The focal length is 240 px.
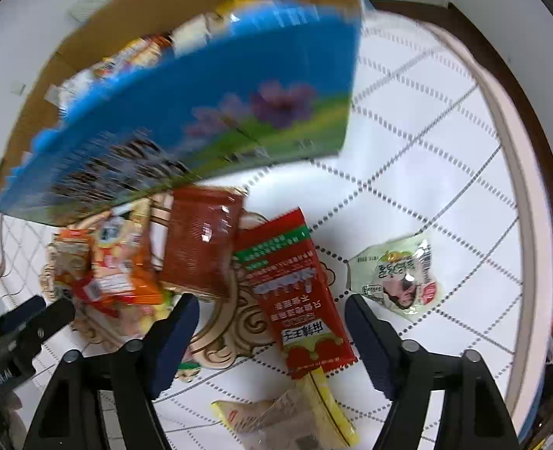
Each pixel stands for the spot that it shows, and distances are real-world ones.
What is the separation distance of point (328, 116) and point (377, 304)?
0.13 m

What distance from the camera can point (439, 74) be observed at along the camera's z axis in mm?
156

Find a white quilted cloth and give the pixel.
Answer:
(447, 146)

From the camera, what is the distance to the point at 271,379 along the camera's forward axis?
0.577 feet

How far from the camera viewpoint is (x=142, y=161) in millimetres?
136

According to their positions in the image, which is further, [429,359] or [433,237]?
[433,237]

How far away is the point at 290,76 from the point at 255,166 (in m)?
0.09

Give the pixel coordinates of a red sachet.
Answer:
[296, 293]

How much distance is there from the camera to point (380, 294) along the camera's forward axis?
0.16 metres

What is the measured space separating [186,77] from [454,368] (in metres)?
0.15

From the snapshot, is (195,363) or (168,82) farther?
(195,363)

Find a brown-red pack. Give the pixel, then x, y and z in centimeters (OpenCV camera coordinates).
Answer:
(200, 242), at (-6.0, 1.4, 18.1)

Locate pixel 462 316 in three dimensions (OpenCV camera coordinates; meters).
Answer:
(0.151, 0.071, 0.138)

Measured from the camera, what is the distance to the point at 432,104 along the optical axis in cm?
15.6

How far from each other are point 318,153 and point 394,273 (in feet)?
0.34

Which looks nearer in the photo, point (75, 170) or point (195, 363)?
point (75, 170)

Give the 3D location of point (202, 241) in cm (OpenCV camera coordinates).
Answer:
(-5.8, 1.3, 18.1)

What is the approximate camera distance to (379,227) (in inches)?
6.40

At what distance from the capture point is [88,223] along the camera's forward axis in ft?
0.68

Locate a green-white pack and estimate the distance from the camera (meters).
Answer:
[396, 273], 0.158 meters

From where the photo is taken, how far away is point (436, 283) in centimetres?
14.9
